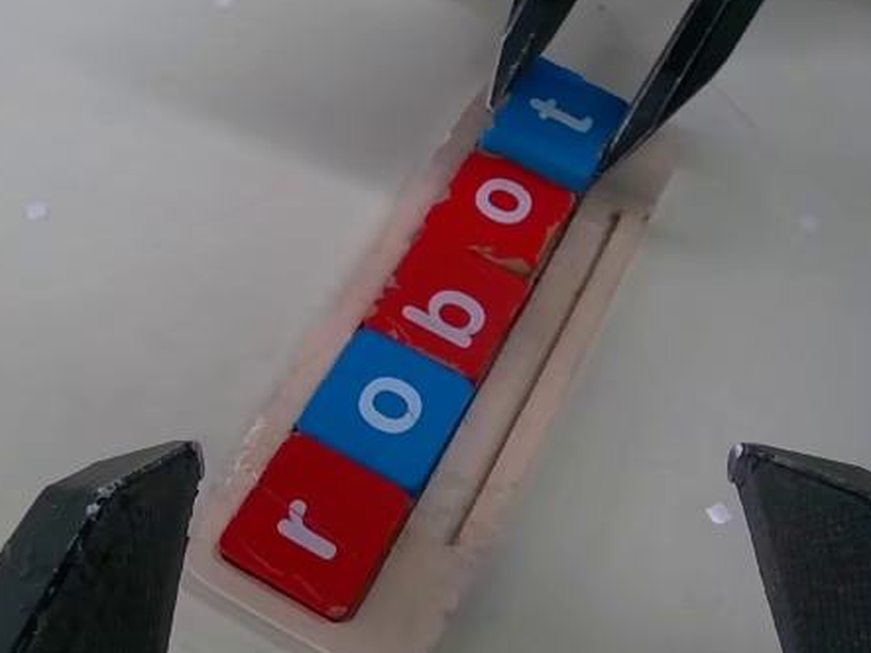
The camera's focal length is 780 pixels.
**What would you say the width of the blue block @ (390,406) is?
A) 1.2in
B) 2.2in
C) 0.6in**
A

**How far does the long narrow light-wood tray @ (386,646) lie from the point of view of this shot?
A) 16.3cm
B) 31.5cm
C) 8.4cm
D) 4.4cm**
A

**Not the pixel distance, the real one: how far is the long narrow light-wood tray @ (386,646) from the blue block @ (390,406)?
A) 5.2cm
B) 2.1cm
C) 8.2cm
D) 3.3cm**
A

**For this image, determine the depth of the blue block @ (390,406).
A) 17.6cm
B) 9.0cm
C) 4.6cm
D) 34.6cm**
A

